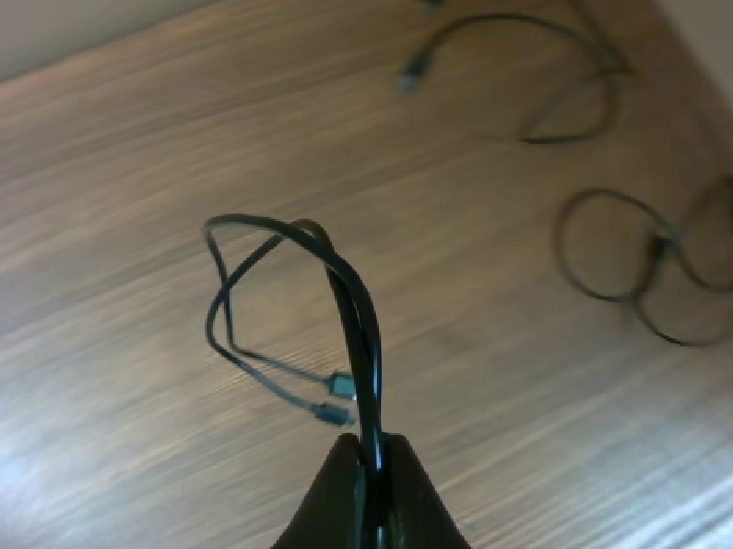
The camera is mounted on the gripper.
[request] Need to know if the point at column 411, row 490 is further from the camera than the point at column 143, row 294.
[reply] No.
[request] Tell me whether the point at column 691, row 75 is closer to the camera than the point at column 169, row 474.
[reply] No.
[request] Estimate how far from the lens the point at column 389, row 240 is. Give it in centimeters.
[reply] 46.6
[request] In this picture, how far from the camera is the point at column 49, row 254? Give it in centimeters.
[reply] 44.7
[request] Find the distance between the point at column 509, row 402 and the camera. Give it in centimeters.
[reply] 43.8
